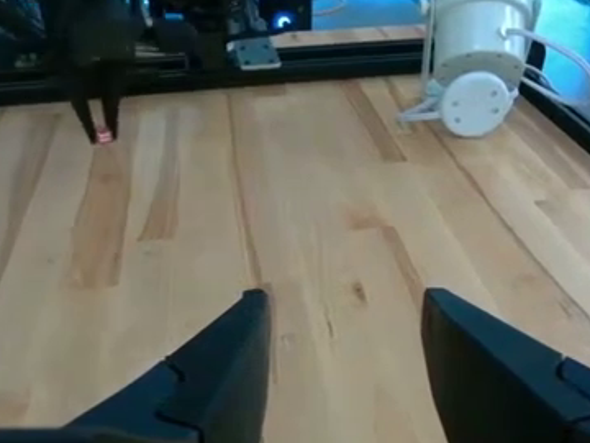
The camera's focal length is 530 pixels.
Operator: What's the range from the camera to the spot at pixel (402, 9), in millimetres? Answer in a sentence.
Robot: The spot at pixel (402, 9) has a depth from the camera of 3089mm.
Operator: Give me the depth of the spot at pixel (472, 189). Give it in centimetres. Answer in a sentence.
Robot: The depth of the spot at pixel (472, 189) is 48.1cm.
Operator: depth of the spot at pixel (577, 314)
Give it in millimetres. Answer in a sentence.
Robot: The camera sees the spot at pixel (577, 314) at a depth of 360mm.
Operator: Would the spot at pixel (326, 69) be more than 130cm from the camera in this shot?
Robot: No.
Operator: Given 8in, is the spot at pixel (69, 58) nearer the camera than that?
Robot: No.
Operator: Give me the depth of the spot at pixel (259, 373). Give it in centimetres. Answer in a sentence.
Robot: The z-distance from the camera to the spot at pixel (259, 373) is 9.1cm.
